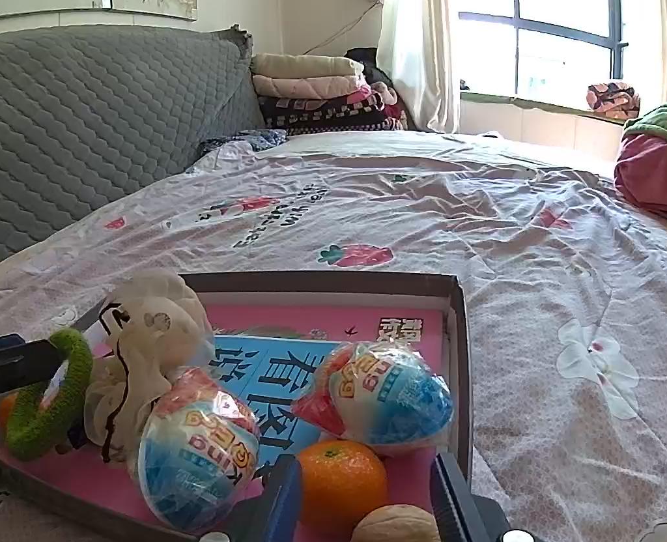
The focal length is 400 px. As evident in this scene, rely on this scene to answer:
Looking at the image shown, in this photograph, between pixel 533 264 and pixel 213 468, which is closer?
pixel 213 468

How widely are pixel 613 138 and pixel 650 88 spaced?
20.22 inches

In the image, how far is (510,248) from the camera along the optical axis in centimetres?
40.8

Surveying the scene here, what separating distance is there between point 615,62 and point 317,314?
3655 millimetres

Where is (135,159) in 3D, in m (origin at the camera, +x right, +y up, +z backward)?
(-0.573, 0.351, -1.044)

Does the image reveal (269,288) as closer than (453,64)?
Yes

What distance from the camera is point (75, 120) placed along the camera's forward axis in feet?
2.71

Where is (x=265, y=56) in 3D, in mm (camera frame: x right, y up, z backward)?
(-346, 1075, -1755)

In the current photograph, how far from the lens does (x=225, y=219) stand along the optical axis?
22.13 inches

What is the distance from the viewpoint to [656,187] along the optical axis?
22.95 inches

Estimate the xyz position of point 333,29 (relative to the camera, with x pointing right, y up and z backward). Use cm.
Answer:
(-4.2, 168.9, -240.4)

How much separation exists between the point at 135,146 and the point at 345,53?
189.1 cm

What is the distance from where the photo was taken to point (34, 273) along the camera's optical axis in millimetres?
484

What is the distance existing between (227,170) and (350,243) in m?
0.59

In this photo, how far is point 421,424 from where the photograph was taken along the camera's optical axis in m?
0.14

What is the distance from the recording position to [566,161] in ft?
3.27

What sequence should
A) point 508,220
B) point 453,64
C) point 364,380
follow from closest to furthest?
point 364,380, point 508,220, point 453,64

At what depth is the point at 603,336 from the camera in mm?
254

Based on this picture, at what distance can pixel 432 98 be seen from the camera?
7.633 feet

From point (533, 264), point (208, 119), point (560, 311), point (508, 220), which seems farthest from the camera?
point (208, 119)

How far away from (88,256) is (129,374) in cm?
44.8

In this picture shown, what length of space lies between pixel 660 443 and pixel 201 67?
1.67 metres

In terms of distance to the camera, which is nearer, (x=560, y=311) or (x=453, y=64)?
(x=560, y=311)
